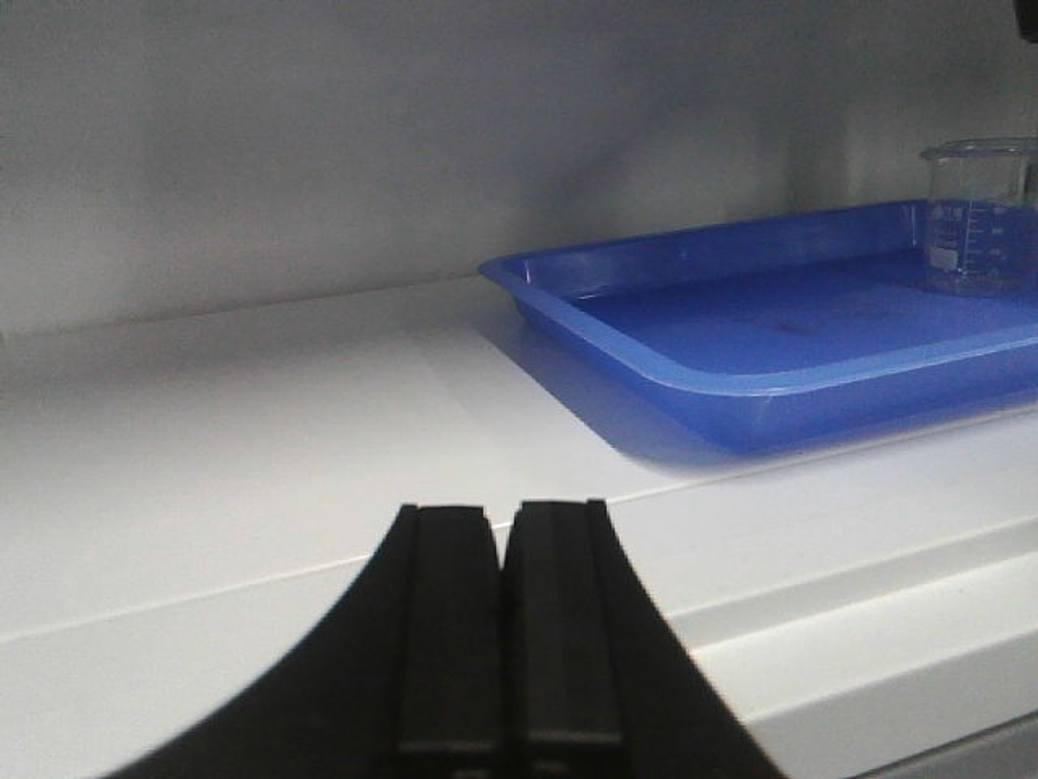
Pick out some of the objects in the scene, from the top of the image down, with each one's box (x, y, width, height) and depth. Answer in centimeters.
clear glass beaker: [921, 138, 117, 159]; 41.7 cm
blue plastic tray: [480, 201, 558, 249]; 40.0 cm

